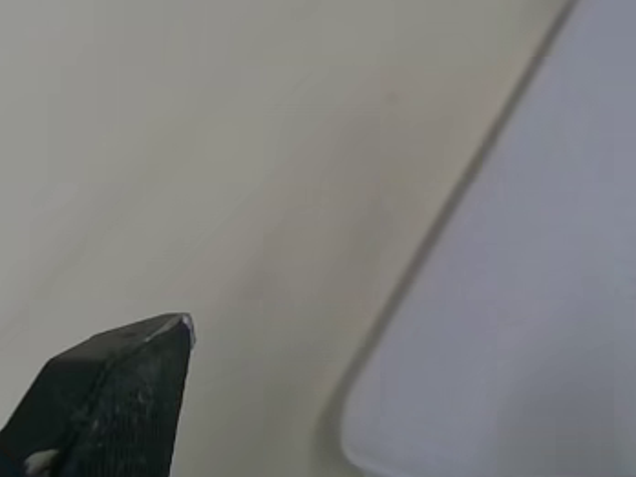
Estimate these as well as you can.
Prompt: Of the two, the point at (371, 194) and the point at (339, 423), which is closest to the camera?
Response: Looking at the point at (371, 194) and the point at (339, 423), the camera sits closer to the point at (339, 423).

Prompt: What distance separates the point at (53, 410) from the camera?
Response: The distance between the camera and the point at (53, 410) comes out to 7.1 centimetres.

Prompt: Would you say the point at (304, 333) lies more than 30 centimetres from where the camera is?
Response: No

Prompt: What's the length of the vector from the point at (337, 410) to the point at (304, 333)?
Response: The distance of the point at (337, 410) from the point at (304, 333) is about 2.4 centimetres.

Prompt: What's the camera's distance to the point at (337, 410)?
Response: From the viewpoint of this photo, the point at (337, 410) is 19.7 centimetres away.

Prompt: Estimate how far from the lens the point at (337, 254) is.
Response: In camera coordinates, the point at (337, 254) has a depth of 21.8 centimetres.

